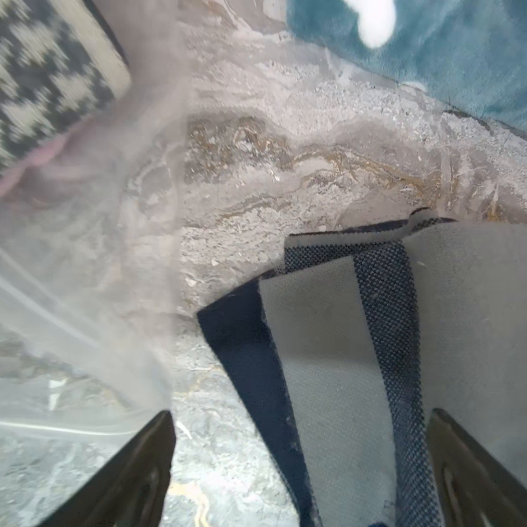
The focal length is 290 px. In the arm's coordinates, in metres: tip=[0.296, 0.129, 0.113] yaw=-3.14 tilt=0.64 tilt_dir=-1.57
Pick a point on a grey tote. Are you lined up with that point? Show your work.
Grey tote: at (492, 319)
Spot straight below the gripper: (305, 372)
Gap right in the image ≈ 0.091 m
Gap up in the image ≈ 0.033 m
Image right, in the arm's axes = (cos(yaw), sin(yaw)) = (cos(-3.14), sin(-3.14)) = (-1.000, -0.002)
Image up, in the arm's axes = (-sin(yaw), cos(yaw)) = (0.002, -1.000)
Move = gap right × image right + gap up × image up = 0.091 × (-1.000, -0.002) + 0.033 × (0.002, -1.000) = (-0.091, -0.033) m
Target = tip + move = (0.296, 0.129) + (-0.091, -0.033) = (0.205, 0.096) m
Length of the move = √((-0.091)² + (-0.033)²) = 0.097 m
Lined up (within 0.02 m)? 0.097 ≥ 0.02, so no
